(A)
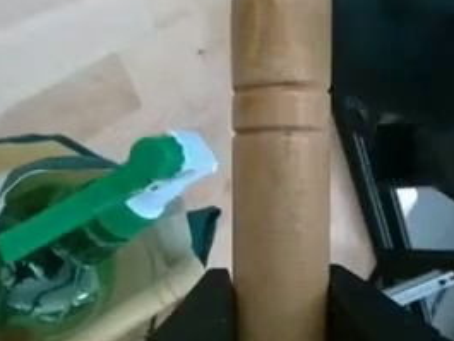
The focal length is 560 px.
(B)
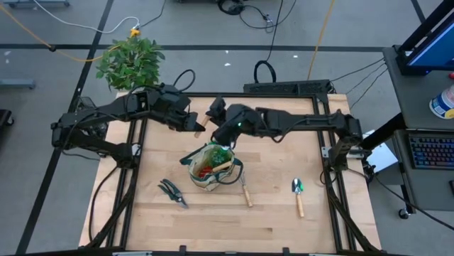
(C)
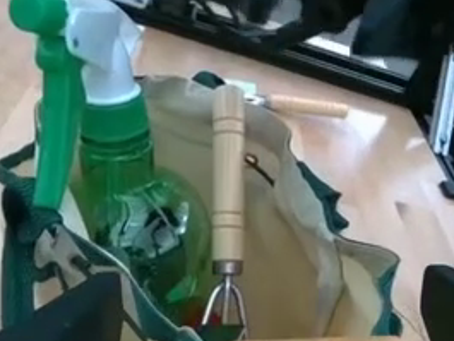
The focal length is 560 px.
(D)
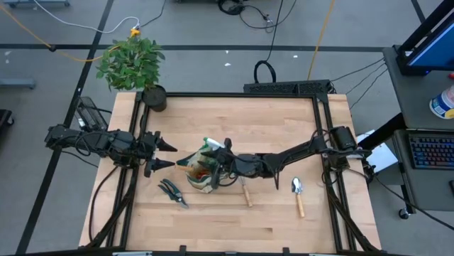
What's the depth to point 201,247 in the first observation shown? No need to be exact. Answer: 302 mm.
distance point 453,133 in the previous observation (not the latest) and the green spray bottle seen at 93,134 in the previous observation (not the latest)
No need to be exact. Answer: 704 mm.
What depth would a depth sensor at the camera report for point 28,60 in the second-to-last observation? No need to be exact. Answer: 554 mm.
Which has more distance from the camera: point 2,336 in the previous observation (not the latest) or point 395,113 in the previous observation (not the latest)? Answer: Point 395,113 in the previous observation (not the latest).
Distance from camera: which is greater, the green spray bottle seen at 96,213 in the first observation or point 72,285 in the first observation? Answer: Point 72,285 in the first observation.
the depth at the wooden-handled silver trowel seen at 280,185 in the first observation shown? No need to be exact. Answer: 87 mm.
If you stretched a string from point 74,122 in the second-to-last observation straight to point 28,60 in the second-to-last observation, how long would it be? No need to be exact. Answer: 394 mm.
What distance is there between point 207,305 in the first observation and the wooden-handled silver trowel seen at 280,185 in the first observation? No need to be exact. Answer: 22 mm.
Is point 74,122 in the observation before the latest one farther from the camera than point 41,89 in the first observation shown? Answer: Nope.
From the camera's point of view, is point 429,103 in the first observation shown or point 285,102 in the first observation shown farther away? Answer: Point 429,103 in the first observation shown.
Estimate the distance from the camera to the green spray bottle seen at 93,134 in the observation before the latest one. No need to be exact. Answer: 217 mm.
